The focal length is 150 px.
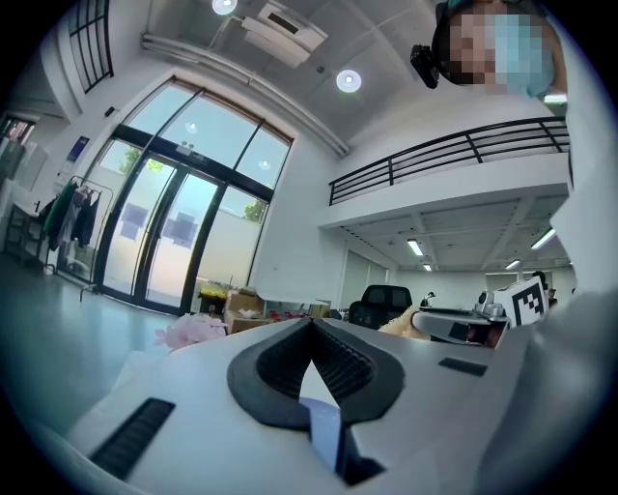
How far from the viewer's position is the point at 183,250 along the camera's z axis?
1866mm

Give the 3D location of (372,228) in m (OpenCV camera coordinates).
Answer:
(1.534, -0.462, 3.389)

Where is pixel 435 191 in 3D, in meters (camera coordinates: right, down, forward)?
(1.758, -0.780, 1.600)

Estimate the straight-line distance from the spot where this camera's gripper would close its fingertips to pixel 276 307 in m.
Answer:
2.298

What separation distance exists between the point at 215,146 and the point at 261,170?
40.30 inches

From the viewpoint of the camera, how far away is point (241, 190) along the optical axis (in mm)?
2535

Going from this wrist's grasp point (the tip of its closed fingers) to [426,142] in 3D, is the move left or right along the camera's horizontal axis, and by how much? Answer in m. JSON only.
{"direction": "right", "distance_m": 2.097}

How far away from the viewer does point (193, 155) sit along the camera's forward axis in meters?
1.875

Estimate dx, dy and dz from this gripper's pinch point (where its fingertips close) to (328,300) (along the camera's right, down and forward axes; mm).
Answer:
(448, 1193, 3207)

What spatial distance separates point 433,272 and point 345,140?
18.390 feet

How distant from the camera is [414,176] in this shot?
6.888 ft

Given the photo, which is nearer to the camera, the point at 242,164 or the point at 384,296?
the point at 384,296

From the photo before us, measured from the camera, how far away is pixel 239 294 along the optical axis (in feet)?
6.291

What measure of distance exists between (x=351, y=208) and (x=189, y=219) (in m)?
2.843

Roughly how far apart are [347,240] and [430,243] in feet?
7.138

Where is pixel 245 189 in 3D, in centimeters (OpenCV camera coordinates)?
(-121.2, -111.4, 254.1)

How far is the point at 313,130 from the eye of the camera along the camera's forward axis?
3.129 meters

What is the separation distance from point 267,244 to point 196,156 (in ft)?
6.743

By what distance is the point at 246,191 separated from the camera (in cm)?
258.8

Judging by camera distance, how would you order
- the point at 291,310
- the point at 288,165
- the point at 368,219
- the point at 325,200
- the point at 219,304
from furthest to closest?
1. the point at 325,200
2. the point at 288,165
3. the point at 368,219
4. the point at 291,310
5. the point at 219,304

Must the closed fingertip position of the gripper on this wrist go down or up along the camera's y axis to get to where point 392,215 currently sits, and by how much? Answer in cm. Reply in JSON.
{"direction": "up", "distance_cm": 59.4}

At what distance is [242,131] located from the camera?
8.147 feet

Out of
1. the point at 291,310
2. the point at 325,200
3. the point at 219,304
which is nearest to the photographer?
the point at 219,304

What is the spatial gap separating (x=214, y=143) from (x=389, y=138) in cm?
370.3

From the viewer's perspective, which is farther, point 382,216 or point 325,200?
point 325,200

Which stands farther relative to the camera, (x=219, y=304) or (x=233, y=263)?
(x=233, y=263)

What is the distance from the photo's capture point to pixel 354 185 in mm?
2992
